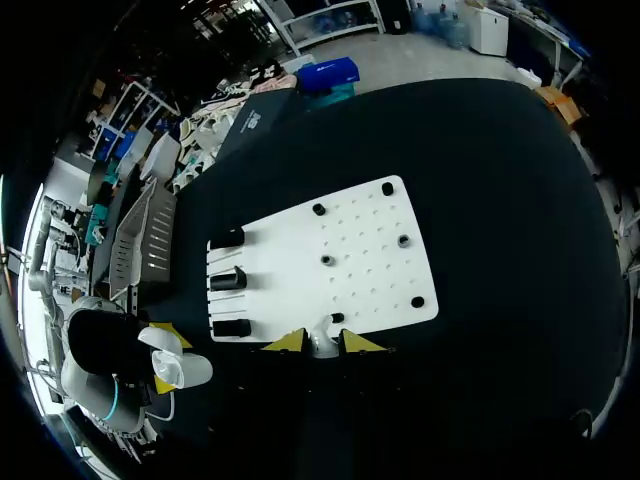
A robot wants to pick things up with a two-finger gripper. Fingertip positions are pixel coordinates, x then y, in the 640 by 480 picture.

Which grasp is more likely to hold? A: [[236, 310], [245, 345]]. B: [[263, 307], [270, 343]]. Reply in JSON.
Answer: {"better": "A", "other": "misses"}

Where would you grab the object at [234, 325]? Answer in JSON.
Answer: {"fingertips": [[235, 311], [239, 343]]}

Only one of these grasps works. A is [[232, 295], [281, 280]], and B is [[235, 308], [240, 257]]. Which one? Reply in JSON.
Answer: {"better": "B", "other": "slips"}

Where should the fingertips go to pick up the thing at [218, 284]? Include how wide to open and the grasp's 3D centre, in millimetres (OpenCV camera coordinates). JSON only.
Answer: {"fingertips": [[230, 269], [234, 296]], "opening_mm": 38, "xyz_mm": [-123, 43, 261]}

